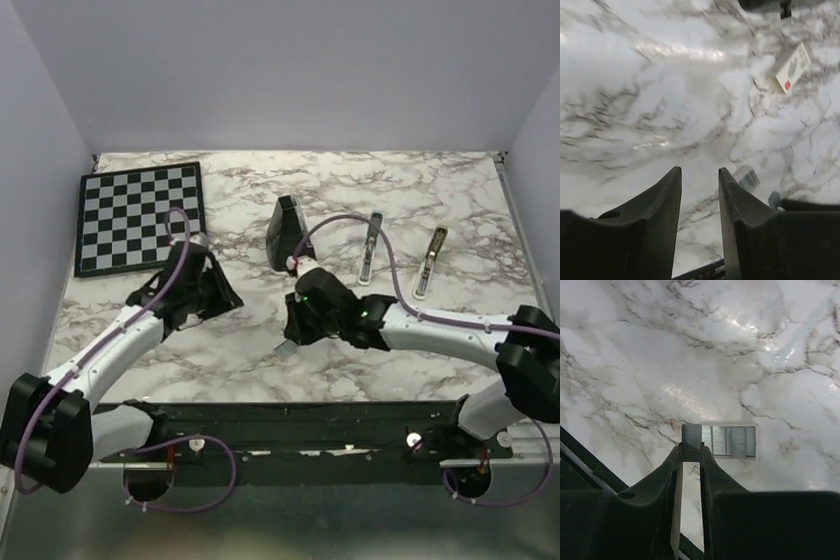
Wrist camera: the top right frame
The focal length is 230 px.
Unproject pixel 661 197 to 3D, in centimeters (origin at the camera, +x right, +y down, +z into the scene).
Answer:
(-1.6, 2.3, 9.4)

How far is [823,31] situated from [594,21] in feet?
0.894

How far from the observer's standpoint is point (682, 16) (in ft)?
0.652

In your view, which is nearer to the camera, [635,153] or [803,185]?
[635,153]

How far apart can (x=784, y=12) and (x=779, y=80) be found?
0.069m

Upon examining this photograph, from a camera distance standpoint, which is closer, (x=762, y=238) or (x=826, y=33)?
(x=762, y=238)

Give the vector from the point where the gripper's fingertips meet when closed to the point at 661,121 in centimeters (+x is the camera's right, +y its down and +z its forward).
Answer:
(-3.6, -3.8, 6.7)

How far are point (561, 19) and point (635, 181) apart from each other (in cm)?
14.1

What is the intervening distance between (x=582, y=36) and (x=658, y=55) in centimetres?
5.8

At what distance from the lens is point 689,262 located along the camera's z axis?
28.7 cm

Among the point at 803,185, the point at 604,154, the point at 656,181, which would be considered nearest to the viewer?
the point at 604,154

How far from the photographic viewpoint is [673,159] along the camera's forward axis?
0.234 metres

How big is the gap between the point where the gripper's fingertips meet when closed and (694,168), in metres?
0.102

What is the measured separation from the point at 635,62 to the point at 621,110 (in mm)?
42

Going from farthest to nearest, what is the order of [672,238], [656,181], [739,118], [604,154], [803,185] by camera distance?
[803,185] > [739,118] > [656,181] > [604,154] > [672,238]

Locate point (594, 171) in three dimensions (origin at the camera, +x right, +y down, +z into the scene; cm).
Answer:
(-9.1, 2.7, 19.9)

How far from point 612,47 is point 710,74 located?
0.304 ft

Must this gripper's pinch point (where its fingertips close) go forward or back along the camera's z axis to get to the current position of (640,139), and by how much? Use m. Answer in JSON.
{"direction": "forward", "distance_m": 0.062}

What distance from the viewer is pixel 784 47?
0.265 m

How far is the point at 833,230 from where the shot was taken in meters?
0.031

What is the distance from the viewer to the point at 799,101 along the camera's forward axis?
1.001ft

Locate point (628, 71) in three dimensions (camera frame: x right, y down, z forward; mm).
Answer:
(-59, -56, 190)

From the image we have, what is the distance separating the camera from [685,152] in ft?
0.783

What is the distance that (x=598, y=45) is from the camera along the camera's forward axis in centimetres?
17.5

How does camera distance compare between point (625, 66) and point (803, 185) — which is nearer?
point (625, 66)

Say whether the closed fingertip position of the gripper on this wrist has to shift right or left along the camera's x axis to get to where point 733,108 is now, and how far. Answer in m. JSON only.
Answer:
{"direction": "right", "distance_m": 0.037}

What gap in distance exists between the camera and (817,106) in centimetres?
32.8
